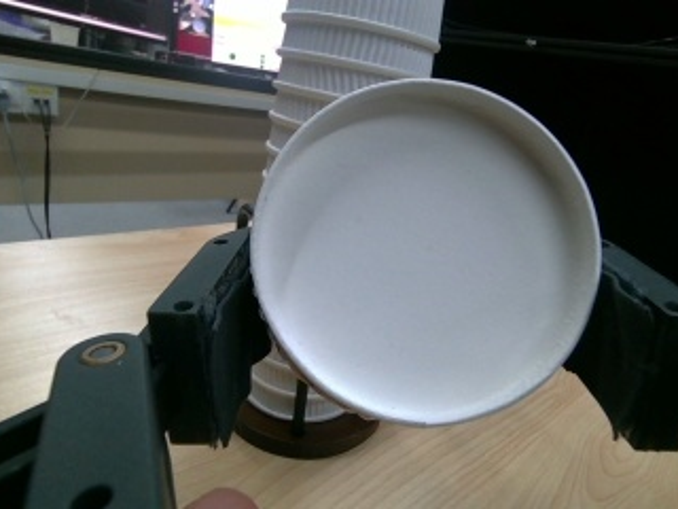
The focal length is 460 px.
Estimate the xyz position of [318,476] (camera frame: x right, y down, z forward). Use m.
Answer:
(-0.010, 0.119, 0.248)

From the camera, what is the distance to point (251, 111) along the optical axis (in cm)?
174.3

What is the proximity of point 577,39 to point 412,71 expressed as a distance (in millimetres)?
1145

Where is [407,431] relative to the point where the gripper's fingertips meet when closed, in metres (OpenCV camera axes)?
(0.030, 0.111, 0.180)

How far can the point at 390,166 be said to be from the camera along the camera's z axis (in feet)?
0.295

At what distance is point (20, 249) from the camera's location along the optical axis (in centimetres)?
42.9

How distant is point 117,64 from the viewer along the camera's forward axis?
1063 mm

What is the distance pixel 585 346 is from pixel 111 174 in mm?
1650

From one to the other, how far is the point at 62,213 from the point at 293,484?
1551mm

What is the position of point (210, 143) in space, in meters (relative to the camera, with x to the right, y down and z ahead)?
(-0.463, -0.405, 1.692)

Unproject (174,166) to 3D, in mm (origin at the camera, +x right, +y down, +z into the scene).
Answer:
(-575, -310, 1642)

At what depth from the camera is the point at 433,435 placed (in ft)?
0.954

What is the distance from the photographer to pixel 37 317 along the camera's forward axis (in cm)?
33.8

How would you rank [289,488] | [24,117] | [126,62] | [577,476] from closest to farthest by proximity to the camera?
[289,488]
[577,476]
[126,62]
[24,117]

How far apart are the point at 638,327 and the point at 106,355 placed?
3.20 inches

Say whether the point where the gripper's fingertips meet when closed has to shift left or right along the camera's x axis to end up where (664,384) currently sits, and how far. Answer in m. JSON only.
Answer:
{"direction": "right", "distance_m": 0.035}

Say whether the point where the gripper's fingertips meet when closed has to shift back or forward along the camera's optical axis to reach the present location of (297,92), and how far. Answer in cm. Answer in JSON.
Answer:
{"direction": "forward", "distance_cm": 9.9}

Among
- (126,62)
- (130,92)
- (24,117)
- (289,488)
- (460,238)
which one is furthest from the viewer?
(130,92)

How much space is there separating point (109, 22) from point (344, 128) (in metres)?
1.961

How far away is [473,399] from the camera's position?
0.263ft

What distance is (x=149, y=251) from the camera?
47.4 cm

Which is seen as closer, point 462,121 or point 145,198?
point 462,121

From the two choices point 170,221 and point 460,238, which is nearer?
point 460,238

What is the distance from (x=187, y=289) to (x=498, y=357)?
56 millimetres

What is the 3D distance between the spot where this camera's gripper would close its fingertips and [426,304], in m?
0.026

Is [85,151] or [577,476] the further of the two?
[85,151]

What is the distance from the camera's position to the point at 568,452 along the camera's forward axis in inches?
11.64
